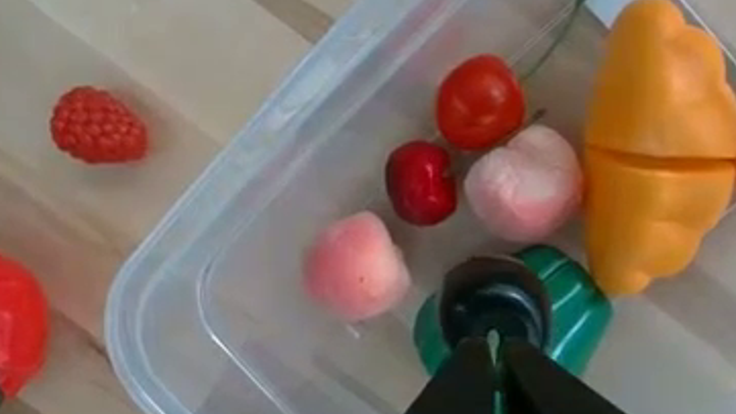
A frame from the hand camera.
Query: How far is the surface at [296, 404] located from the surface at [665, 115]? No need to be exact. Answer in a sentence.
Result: It comes to 0.16 m.
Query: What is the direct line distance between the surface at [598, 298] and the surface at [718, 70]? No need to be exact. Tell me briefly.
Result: roughly 0.07 m
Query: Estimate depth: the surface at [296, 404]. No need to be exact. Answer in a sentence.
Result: It's roughly 0.24 m from the lens.
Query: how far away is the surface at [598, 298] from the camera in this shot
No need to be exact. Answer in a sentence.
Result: It's 0.18 m away.
